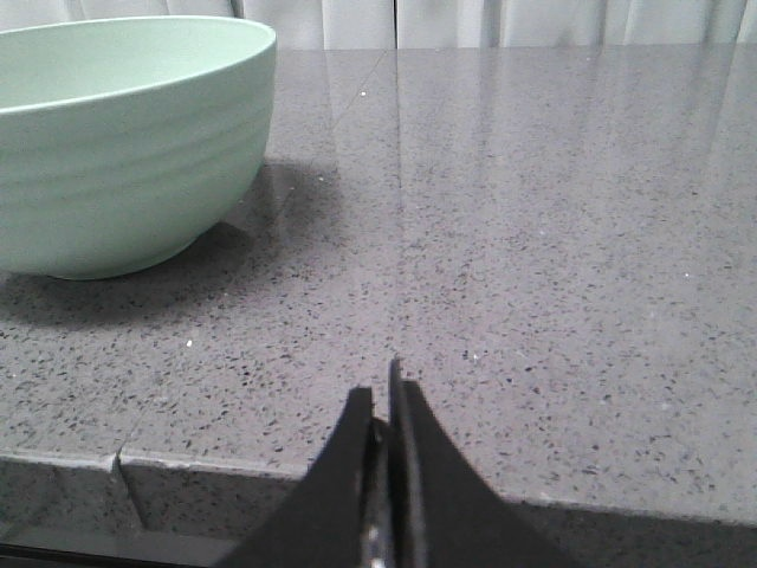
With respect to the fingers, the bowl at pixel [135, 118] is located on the left.
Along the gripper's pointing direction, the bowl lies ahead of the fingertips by 11.4 cm.
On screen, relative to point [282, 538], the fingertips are higher.
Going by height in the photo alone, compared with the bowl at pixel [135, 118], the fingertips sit lower.
